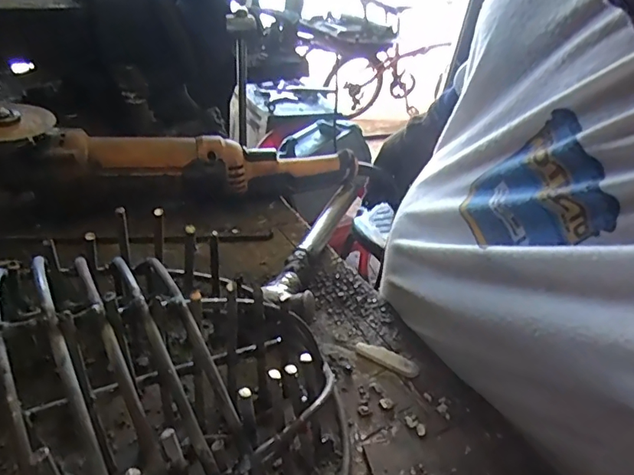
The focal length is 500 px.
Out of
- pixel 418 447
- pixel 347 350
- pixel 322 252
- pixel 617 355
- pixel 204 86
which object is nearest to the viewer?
pixel 617 355

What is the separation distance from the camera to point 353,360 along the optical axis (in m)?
0.366

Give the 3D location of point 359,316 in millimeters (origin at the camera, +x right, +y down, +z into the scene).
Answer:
(35, 64, 407)

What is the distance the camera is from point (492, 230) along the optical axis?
0.266 m

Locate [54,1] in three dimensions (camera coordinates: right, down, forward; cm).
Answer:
(-32.6, -29.2, 62.0)

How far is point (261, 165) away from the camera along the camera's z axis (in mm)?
529

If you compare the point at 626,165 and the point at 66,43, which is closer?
the point at 626,165

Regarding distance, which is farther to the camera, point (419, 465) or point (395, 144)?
point (395, 144)

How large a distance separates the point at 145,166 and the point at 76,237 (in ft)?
0.293

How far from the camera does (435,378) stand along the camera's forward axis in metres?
0.357

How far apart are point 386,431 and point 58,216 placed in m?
0.357

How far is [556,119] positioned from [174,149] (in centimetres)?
36.5

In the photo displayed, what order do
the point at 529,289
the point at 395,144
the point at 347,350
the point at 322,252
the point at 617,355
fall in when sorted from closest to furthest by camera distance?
the point at 617,355, the point at 529,289, the point at 347,350, the point at 322,252, the point at 395,144

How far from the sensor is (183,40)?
79.3 cm

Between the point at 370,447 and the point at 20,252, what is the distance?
1.098 feet

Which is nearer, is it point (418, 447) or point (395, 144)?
point (418, 447)

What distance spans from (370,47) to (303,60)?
26.6cm

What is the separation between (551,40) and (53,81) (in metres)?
0.683

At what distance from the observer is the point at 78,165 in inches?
17.80

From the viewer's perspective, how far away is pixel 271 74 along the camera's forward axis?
4.812ft

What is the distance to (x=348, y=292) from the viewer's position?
428mm

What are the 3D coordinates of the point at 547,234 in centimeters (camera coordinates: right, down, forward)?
(10.4, -0.2, 22.6)

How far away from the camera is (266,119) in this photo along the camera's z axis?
1.848 meters
